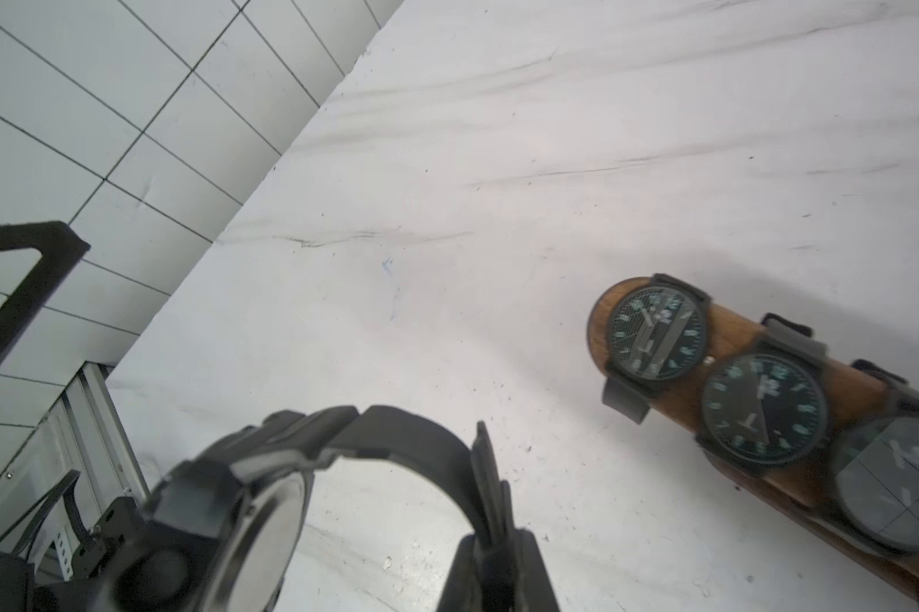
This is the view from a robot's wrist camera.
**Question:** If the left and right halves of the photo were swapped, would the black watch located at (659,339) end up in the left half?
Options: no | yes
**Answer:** yes

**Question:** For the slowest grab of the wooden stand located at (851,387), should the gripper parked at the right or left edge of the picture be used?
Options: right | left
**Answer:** left

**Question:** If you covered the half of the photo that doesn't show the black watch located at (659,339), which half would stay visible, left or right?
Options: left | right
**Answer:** right

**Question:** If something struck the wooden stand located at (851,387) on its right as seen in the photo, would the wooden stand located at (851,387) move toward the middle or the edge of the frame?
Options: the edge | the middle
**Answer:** the middle

